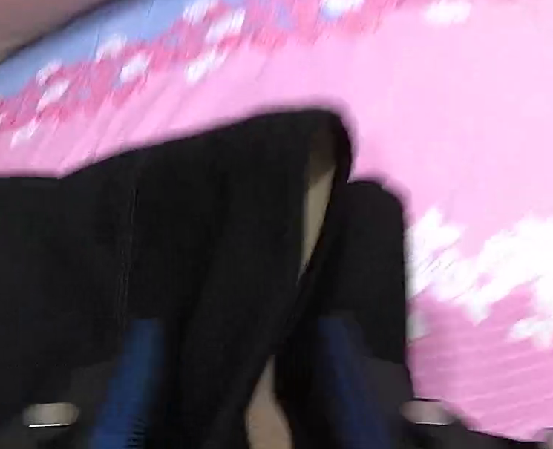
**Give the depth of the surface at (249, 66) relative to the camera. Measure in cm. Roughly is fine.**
35 centimetres

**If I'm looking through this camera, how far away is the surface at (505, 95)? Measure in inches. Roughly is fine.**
10 inches

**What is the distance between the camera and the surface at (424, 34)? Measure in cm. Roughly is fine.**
32 centimetres

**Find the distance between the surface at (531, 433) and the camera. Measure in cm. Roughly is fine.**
16 centimetres

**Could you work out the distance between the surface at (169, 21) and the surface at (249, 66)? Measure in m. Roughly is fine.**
0.15 metres

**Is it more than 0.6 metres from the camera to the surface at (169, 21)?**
nope

